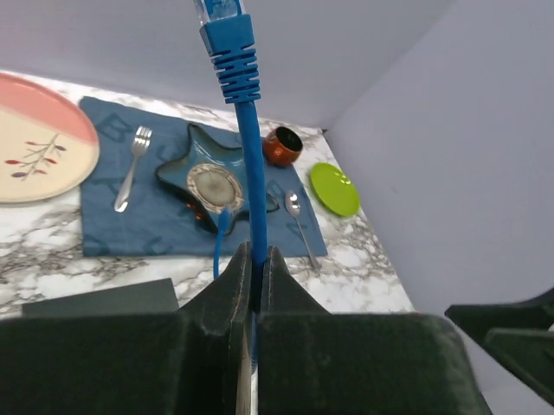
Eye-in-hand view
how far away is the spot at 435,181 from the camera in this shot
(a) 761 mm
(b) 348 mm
(a)
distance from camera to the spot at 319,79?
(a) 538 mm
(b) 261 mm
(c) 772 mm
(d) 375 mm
(c)
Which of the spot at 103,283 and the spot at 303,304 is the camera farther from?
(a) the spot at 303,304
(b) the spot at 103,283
(b)
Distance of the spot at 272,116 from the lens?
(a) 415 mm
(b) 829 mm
(b)
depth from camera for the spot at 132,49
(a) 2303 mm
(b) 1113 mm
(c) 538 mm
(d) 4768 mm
(c)
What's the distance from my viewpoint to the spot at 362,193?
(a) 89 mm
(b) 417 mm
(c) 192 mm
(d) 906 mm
(d)
